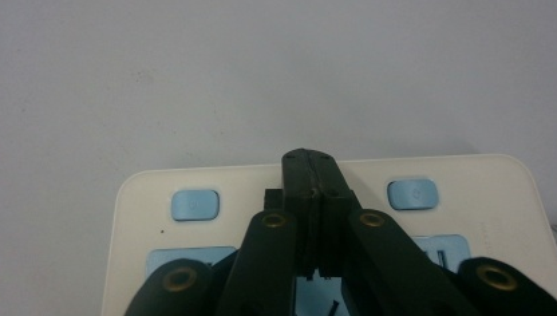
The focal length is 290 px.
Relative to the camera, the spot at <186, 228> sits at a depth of 11.0 centimeters.
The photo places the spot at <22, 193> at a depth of 14.4 centimeters.
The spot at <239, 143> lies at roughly 15.1 centimeters from the camera.
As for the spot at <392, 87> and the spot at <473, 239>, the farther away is the spot at <392, 87>.
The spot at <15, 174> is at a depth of 14.8 centimeters.
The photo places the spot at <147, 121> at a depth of 15.6 centimeters.
